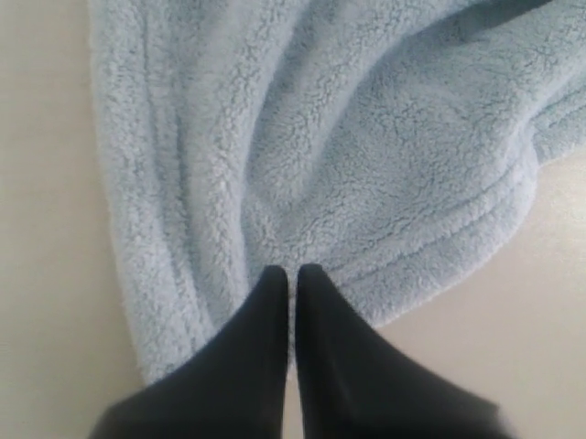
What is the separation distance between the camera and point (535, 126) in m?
0.19

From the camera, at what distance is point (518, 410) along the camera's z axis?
0.619ft

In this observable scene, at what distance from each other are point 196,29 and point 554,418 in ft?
0.68

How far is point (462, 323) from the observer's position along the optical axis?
0.586ft

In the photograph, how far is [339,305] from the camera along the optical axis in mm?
92

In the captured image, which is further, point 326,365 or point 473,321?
point 473,321

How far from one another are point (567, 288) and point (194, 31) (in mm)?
178

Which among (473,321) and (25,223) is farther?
(473,321)

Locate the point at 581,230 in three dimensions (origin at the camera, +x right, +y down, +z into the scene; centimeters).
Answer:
(12.4, 1.4, 19.4)

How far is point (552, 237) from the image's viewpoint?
0.19m

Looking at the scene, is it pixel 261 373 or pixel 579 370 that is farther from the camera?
pixel 579 370

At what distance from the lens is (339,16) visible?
145mm

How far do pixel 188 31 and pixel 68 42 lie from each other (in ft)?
0.12

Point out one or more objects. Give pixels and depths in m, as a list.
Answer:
- towel (366, 137): 0.165 m

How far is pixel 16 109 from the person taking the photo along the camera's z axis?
5.29 inches

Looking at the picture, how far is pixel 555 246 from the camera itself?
0.625 ft

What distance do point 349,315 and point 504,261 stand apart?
12.2cm

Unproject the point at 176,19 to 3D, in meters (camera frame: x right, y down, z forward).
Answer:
(-0.034, -0.053, 0.135)
